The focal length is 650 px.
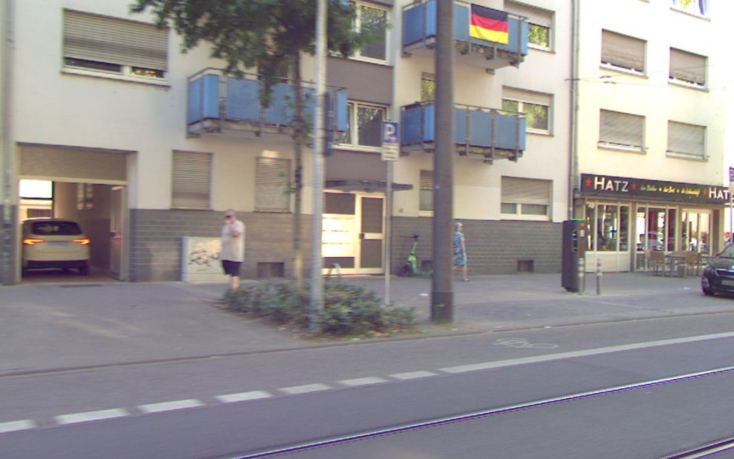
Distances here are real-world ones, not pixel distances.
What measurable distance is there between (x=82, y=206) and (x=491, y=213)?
1271cm

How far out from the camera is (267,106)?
15.1 m

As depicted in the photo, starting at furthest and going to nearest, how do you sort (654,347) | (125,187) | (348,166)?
(348,166), (125,187), (654,347)

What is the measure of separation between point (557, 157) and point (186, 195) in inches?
529

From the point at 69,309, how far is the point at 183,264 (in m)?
4.85

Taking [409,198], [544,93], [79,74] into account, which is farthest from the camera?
[544,93]

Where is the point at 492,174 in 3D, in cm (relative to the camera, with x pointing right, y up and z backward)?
(394, 168, -2143)

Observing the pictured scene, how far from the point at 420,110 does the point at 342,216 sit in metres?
3.52

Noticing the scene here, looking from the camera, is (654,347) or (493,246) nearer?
(654,347)

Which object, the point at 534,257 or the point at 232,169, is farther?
the point at 534,257

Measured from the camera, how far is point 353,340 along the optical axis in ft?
29.6

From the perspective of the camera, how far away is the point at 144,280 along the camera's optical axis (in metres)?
14.1

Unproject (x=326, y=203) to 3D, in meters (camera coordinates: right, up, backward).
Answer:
(-1.14, 0.69, -18.03)

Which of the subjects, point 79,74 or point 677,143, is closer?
point 79,74

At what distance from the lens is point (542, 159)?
22.8 m

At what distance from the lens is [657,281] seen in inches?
781

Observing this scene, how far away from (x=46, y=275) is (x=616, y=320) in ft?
39.3

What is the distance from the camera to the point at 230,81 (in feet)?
47.7

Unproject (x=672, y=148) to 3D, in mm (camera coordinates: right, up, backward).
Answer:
(12004, 3106, -27480)

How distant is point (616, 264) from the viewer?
82.9 ft

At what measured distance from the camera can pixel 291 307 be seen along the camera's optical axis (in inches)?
406

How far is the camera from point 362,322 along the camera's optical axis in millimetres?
10057

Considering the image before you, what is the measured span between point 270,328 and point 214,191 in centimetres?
720
